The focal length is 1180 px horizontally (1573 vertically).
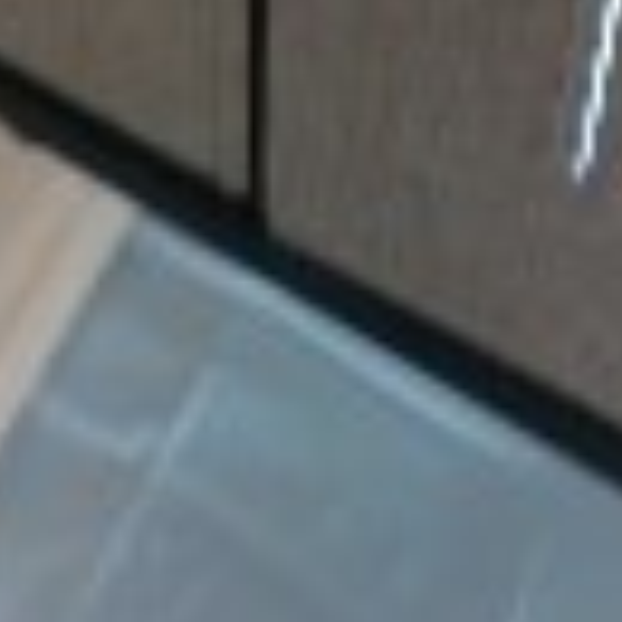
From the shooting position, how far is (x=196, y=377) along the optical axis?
0.76 meters

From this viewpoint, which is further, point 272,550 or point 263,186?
point 272,550

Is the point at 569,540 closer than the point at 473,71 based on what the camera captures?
No

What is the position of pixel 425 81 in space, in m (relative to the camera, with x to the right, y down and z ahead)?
(0.030, -0.046, 0.317)

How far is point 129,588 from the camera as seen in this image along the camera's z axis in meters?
0.68

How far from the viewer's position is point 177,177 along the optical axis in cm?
38.9

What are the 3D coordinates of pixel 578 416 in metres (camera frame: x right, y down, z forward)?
(0.078, 0.023, 0.349)

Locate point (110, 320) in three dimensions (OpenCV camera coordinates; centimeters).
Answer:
(-13.3, 0.5, 77.7)

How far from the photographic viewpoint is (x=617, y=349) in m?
0.33

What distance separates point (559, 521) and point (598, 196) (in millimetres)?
437

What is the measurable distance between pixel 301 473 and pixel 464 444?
0.342 feet

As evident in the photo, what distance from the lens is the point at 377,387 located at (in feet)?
2.51

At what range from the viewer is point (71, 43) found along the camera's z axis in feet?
1.28

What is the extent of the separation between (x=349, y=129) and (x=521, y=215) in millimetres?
52

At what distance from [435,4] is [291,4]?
0.147 feet

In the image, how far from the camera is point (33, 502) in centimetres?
70.5

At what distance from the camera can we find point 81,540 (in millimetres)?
695

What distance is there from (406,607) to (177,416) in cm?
17.1

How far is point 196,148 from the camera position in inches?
14.91

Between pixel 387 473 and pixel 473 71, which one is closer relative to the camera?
pixel 473 71
